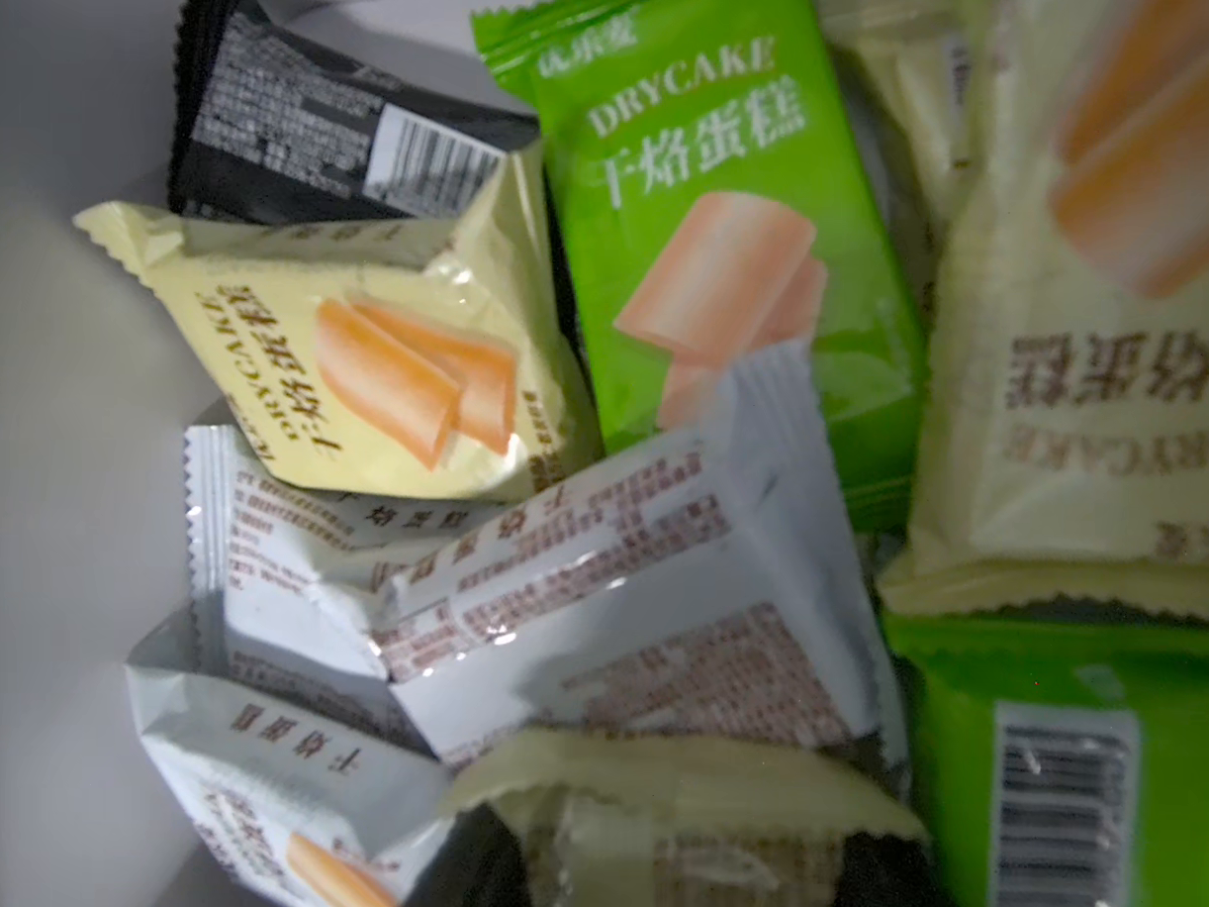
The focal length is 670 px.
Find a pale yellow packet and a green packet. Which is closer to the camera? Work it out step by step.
Pale yellow packet: at (1180, 0), depth ≈ 6.5 cm
Green packet: at (725, 236), depth ≈ 9.1 cm
Depths: 6.5 < 9.1
Closer to the camera: pale yellow packet
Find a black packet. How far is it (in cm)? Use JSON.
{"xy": [310, 137], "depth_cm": 11.3}
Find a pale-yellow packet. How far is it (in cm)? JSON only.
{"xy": [889, 25], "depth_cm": 8.8}
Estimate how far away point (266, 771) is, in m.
0.107
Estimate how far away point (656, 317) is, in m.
0.094
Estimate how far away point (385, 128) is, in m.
0.110
